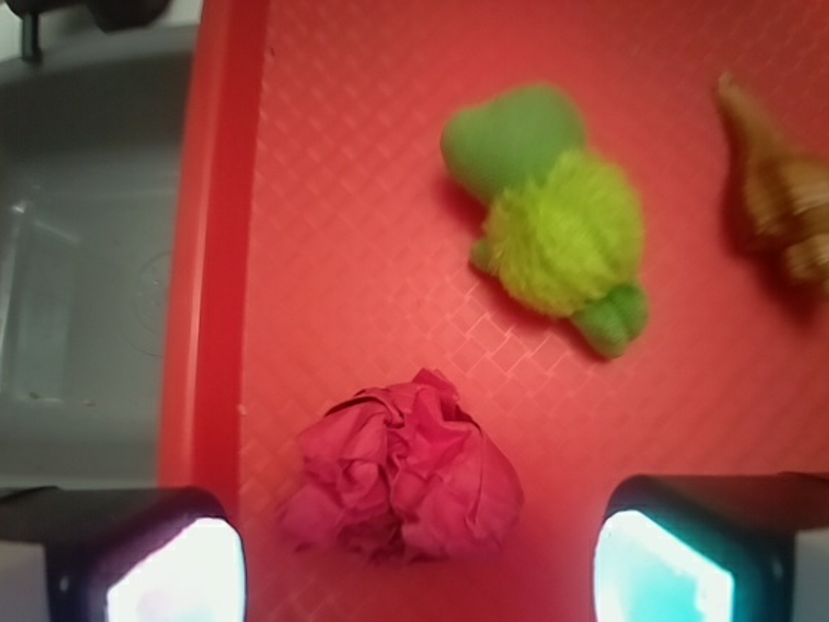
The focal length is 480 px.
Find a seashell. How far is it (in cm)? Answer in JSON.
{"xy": [802, 214], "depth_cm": 11.8}
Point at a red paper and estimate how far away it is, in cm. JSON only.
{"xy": [405, 471], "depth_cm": 10.2}
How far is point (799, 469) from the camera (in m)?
0.13
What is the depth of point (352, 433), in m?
0.10
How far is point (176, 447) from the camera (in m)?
0.13
